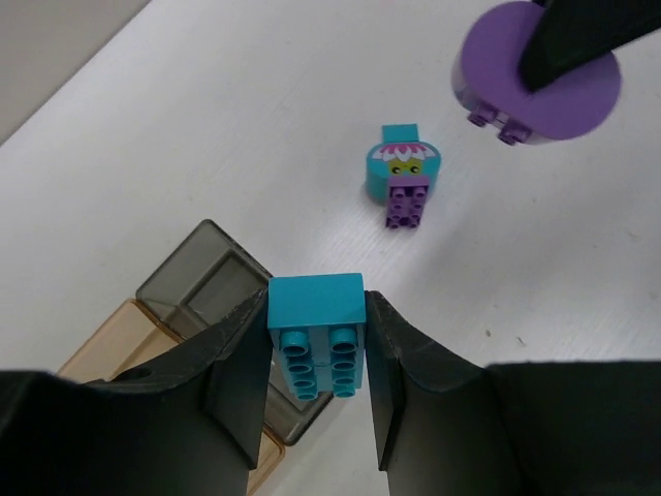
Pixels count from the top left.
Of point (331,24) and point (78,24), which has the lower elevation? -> Point (331,24) is lower.
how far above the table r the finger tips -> The tips are 202 millimeters up.
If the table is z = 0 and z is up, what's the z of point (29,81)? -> It's 24 millimeters up.
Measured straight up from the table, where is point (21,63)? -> It's 40 millimeters up.
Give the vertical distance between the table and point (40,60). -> Its height is 31 millimeters.
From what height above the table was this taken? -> The camera is at 351 millimeters.
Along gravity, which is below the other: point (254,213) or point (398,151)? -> It's point (254,213).
